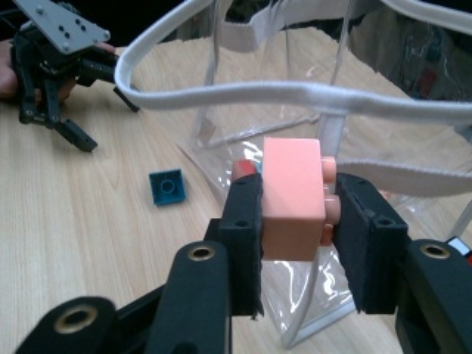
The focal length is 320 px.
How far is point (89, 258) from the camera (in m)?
0.281
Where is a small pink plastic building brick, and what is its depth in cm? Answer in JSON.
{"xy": [300, 208], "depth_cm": 9.3}
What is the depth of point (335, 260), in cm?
31.0
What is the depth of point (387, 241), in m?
0.073
